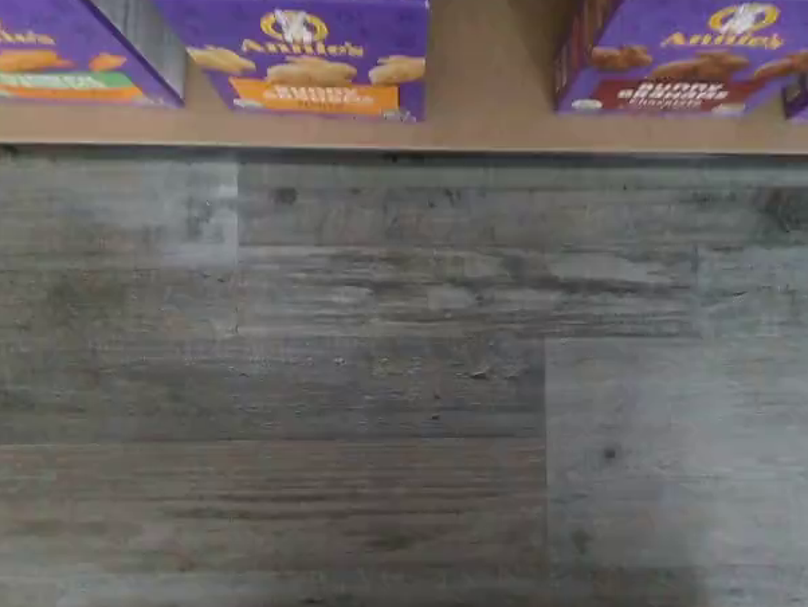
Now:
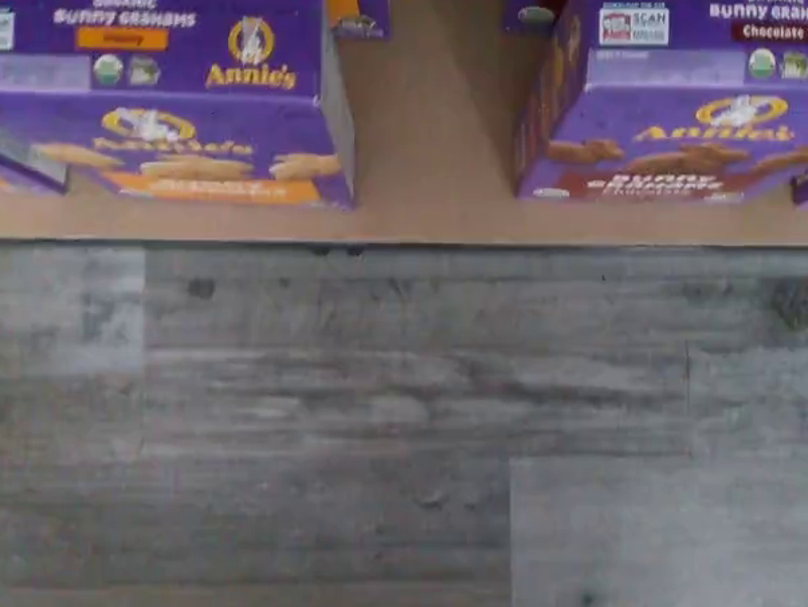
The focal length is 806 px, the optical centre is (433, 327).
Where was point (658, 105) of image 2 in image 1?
[681, 11]
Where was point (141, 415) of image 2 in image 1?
[237, 301]
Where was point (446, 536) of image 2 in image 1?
[491, 402]
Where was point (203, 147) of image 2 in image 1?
[326, 49]
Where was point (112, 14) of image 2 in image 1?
out of view
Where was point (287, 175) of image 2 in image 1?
[382, 79]
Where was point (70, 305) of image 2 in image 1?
[175, 208]
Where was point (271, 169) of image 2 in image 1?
[370, 73]
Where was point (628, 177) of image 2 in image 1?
[652, 86]
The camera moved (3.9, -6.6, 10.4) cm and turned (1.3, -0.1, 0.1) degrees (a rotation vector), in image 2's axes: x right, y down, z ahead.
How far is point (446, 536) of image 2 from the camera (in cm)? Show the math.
Same point in image 1: (491, 402)
Lens distortion: small
With the camera's turn undone = (491, 402) rotated by (-1.3, 0.1, -0.1) degrees = (493, 420)
Disparity in y = 420 - 536 = -116 px
Pixels from centre = 420 - 327 = 93 px
Depth = (focal length × move down - pixels from centre × move ahead) / disparity = (806 × (-6.6) - 93 × 10.4) / (-116) = (-5319.6 - 967.2) / (-116) = -6286.8 / (-116) = 54.2 cm
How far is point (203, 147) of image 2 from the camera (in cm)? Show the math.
Same point in image 1: (326, 49)
Lens distortion: small
With the camera's turn undone = (326, 49) rotated by (-1.3, 0.1, -0.1) degrees = (328, 70)
Disparity in x = 328 - 203 = 125 px
Pixels from centre = 328 - 433 = -105 px
Depth = (focal length × move right - pixels from centre × move ahead) / disparity = (806 × 3.9 - (-105) × 10.4) / 125 = (3143.4 - (-1092)) / 125 = 4235.4 / 125 = 33.9 cm
